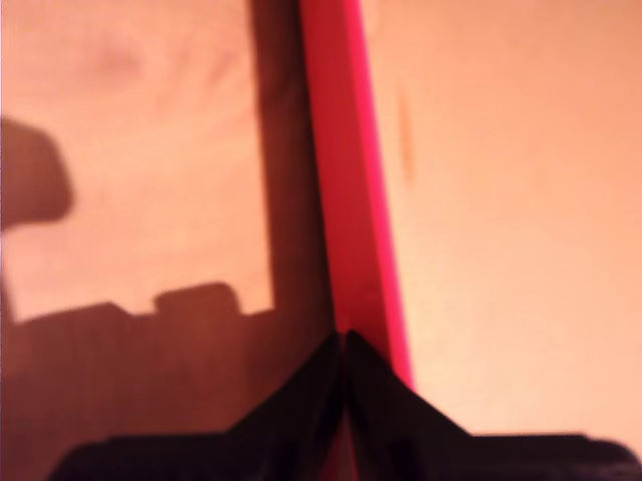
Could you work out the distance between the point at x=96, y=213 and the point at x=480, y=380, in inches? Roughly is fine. approx. 6 inches
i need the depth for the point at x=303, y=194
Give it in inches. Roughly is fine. approx. 7 inches
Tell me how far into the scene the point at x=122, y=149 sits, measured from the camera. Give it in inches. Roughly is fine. approx. 6 inches
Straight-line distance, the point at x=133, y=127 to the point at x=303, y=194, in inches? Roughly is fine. approx. 3 inches
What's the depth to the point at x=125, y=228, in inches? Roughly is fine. approx. 6 inches
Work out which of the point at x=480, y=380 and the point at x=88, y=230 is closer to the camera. the point at x=88, y=230
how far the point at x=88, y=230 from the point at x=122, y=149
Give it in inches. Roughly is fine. approx. 1 inch
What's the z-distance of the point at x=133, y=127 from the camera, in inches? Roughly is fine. approx. 6 inches
